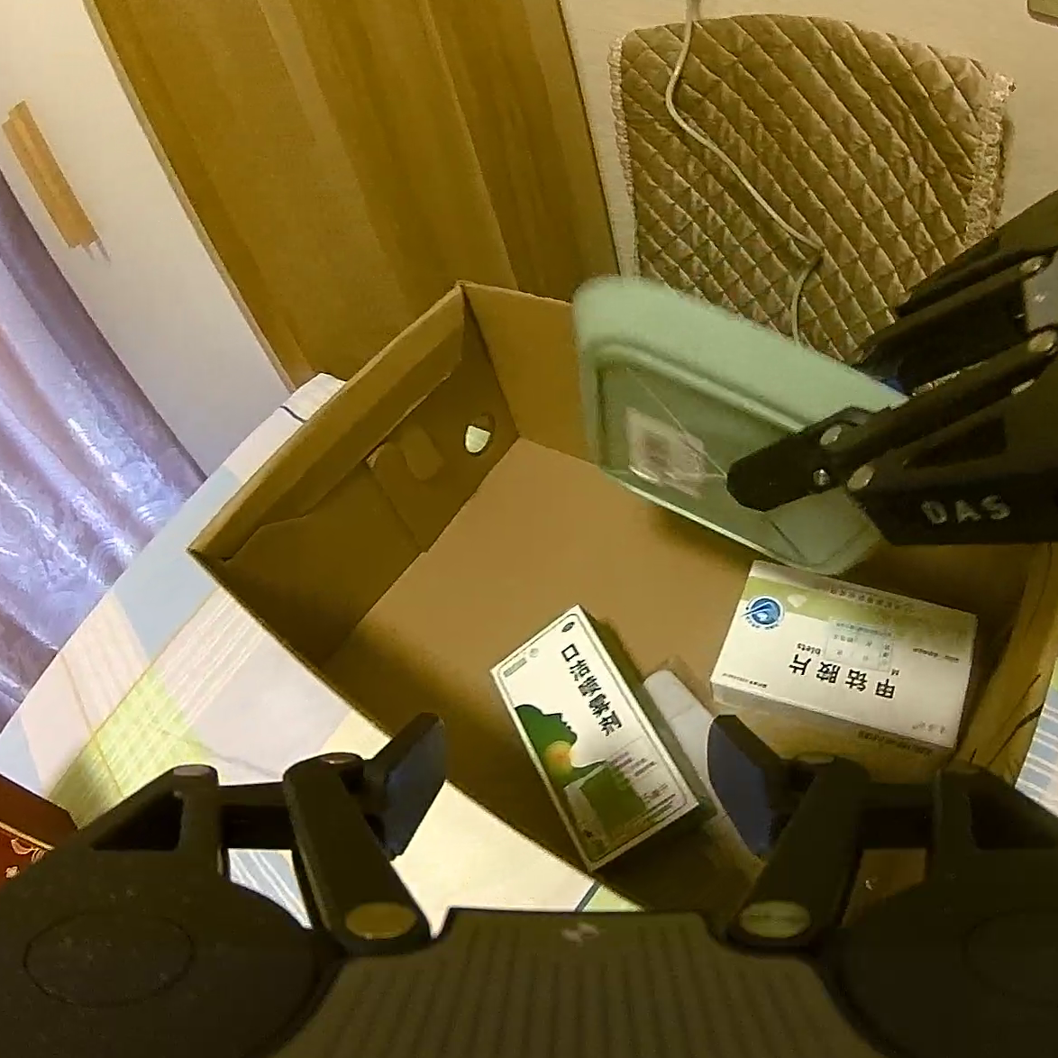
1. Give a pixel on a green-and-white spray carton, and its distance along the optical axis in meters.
[592, 736], 0.288 meters
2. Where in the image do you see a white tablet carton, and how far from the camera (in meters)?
[844, 666], 0.295 meters
